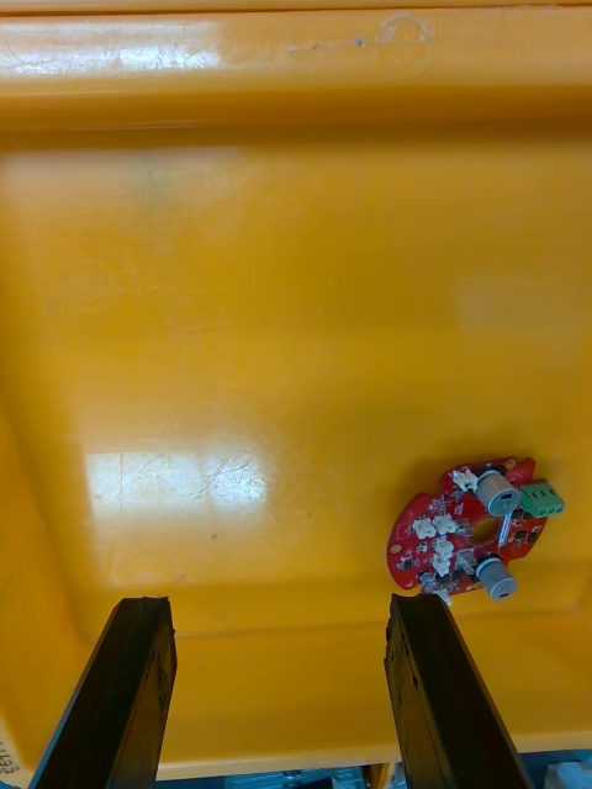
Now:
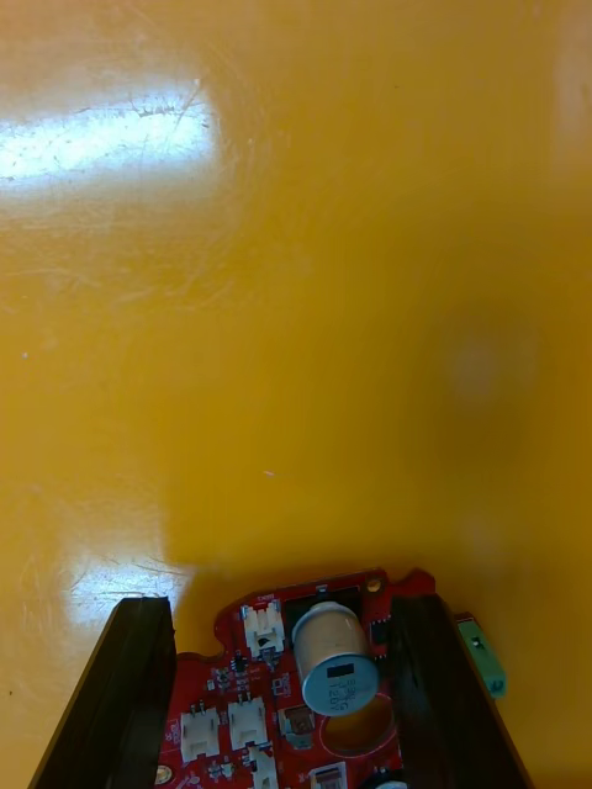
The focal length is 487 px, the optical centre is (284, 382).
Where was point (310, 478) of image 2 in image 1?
[489, 412]
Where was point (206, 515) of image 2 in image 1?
[436, 428]
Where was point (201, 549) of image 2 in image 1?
[429, 444]
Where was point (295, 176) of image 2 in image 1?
[521, 276]
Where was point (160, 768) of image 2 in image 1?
[395, 546]
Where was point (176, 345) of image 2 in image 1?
[446, 348]
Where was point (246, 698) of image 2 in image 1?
[443, 514]
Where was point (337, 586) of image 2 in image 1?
[494, 463]
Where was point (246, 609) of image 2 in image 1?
[455, 472]
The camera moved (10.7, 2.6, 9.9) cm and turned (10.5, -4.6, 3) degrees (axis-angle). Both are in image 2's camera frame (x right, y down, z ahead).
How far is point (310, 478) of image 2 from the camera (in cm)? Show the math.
Same point in image 1: (489, 412)
Lens distortion: small
Without the rotation = (489, 412) rotated by (-10.5, 4.6, -3) degrees = (547, 494)
Disparity in x = 547 - 310 = 237 px
Pixels from centre = 547 - 284 = 263 px
Depth = (focal length * move right - pixels from centre * move ahead) / disparity = (487 * 10.7 - 263 * 9.9) / 237 = (5210.9 - 2603.7) / 237 = 2607.2 / 237 = 11.0 cm
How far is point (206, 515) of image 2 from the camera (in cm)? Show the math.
Same point in image 1: (436, 428)
Lens distortion: small
Without the rotation = (436, 428) rotated by (-10.5, 4.6, -3) degrees = (491, 514)
Disparity in x = 491 - 206 = 285 px
Pixels from centre = 491 - 284 = 207 px
Depth = (focal length * move right - pixels from centre * move ahead) / disparity = (487 * 10.7 - 207 * 9.9) / 285 = (5210.9 - 2049.3) / 285 = 3161.6 / 285 = 11.1 cm
